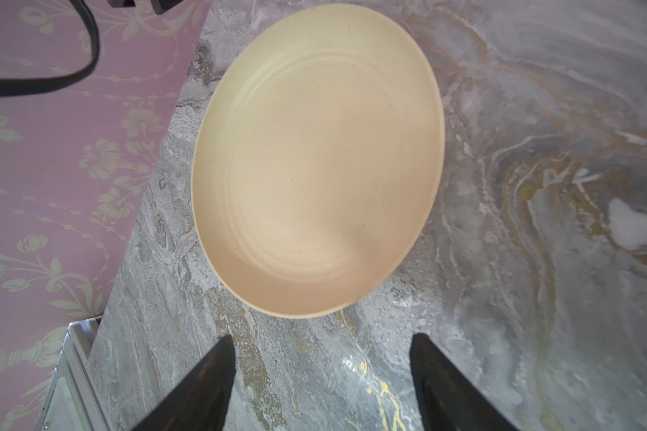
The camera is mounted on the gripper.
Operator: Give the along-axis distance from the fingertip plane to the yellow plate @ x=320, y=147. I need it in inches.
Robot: 4.9 inches
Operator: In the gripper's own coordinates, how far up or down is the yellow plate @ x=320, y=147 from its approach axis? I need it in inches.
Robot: up: 1.7 inches
